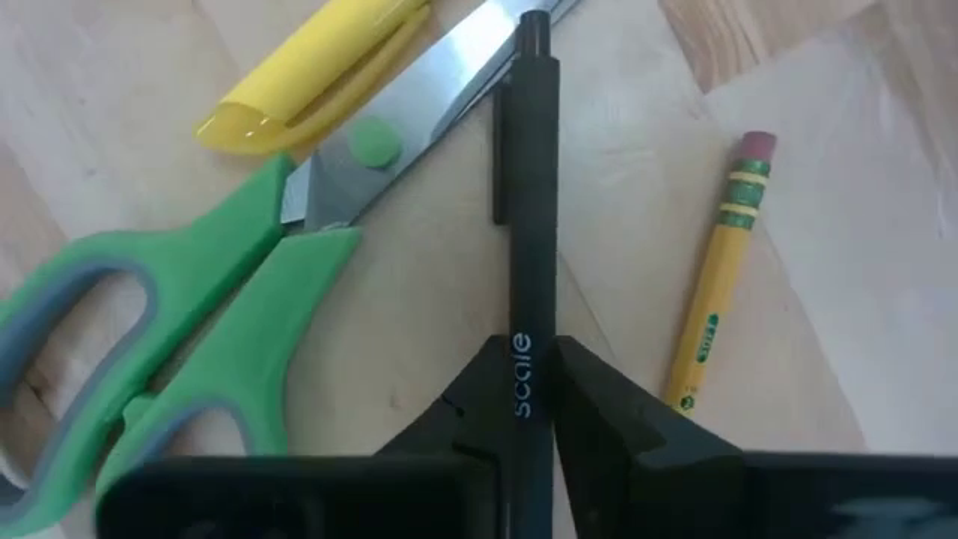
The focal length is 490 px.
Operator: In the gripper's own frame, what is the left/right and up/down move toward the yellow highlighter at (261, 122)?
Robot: left: 5.4 cm, then up: 5.0 cm
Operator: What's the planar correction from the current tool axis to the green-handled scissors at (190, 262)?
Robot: left: 6.9 cm, then up: 2.3 cm
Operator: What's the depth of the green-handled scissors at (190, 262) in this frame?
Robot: about 9.8 cm
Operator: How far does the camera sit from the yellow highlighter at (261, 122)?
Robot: about 9.6 cm
